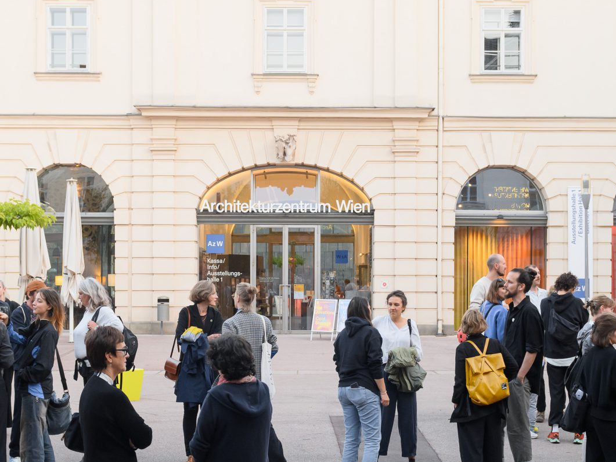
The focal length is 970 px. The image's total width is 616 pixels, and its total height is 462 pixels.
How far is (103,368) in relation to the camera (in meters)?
5.21

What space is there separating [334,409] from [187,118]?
13155 mm

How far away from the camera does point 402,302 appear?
8959 millimetres

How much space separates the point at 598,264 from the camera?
2548 cm

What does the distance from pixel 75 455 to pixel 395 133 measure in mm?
16478

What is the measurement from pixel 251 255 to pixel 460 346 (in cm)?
1730

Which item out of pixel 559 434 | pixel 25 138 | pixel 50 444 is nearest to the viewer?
pixel 50 444

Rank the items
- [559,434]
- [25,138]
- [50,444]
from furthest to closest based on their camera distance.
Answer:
[25,138] → [559,434] → [50,444]

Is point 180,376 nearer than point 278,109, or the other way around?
point 180,376

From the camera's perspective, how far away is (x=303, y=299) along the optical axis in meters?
25.5

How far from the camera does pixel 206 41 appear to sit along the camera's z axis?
2514 centimetres

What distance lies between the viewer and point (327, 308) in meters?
24.3

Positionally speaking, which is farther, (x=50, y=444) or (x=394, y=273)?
(x=394, y=273)

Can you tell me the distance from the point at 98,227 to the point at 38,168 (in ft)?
7.01

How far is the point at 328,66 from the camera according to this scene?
2523cm

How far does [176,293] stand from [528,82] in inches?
417

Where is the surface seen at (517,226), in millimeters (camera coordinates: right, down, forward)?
(5452, -104, 25684)

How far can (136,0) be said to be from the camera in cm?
2491

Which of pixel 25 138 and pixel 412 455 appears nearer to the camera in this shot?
pixel 412 455

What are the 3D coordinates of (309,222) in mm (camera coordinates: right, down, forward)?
(32, -205, 25435)

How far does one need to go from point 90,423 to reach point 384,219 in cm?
2061

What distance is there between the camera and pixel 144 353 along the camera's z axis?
20.1m

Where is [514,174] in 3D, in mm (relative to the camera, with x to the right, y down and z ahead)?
(5354, -1434, 25676)
